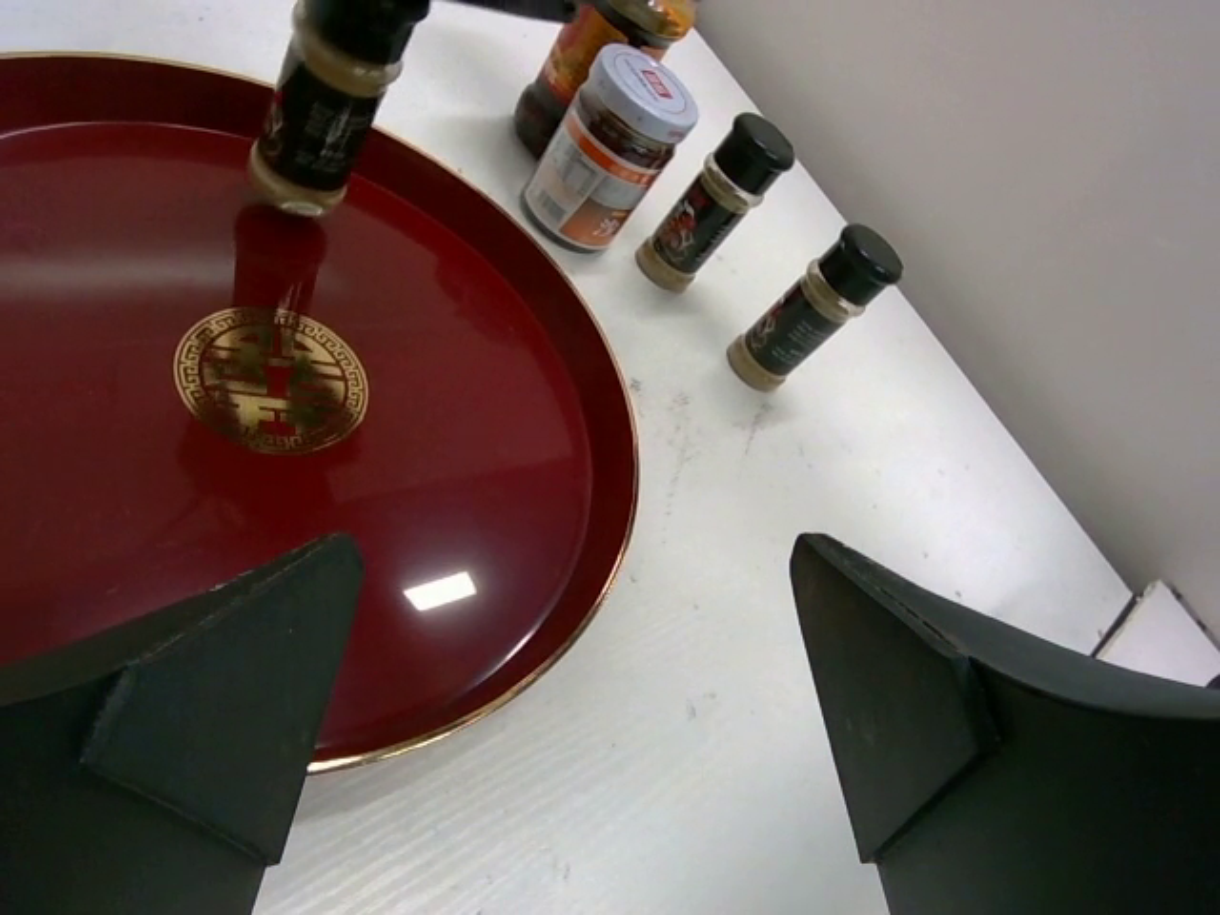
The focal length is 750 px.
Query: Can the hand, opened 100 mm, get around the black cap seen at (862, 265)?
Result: yes
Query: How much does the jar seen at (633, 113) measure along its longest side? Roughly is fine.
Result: around 107 mm
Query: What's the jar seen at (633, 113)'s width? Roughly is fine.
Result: around 56 mm
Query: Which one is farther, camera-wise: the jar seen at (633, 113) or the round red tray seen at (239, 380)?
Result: the jar
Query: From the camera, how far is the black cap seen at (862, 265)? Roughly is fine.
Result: around 386 mm
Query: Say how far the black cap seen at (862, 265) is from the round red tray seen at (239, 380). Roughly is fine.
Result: around 302 mm
